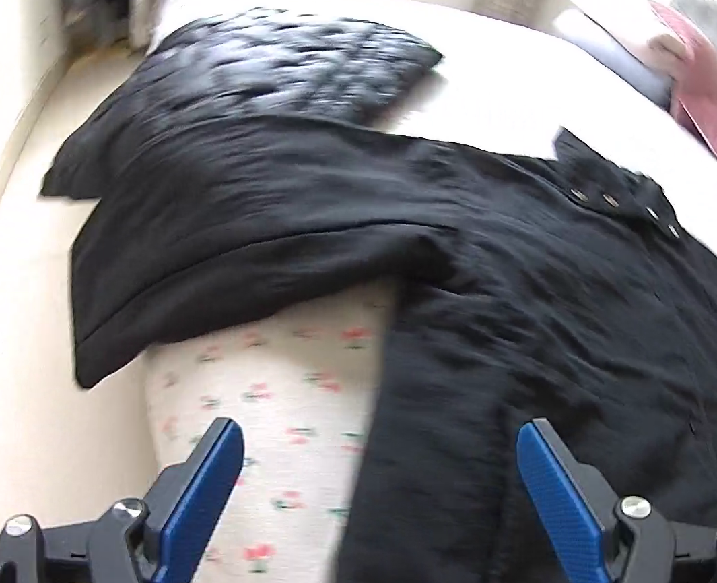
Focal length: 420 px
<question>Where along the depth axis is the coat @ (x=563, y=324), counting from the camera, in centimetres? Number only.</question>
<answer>30.4</answer>
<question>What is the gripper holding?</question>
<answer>Nothing, its jaws are open</answer>
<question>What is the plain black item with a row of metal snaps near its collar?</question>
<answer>A black jacket</answer>
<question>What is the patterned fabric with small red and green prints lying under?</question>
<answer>The patterned fabric is under a black garment.</answer>
